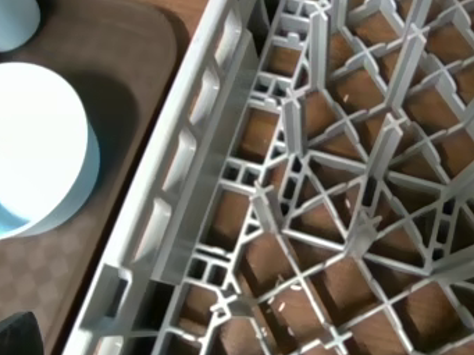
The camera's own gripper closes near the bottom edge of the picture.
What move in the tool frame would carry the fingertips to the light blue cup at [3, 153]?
left by 20.0cm, then down by 4.5cm, then forward by 23.5cm
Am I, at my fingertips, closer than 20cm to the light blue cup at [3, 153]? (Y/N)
N
